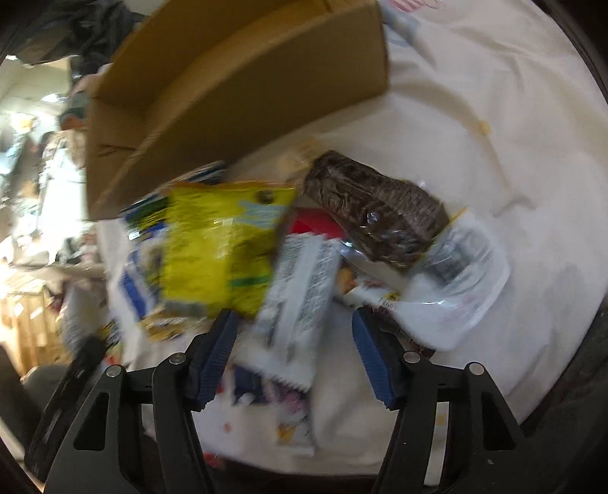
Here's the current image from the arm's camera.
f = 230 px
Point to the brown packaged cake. 376,216
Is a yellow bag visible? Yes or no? Yes.
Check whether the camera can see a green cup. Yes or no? No.
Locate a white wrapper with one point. 300,288
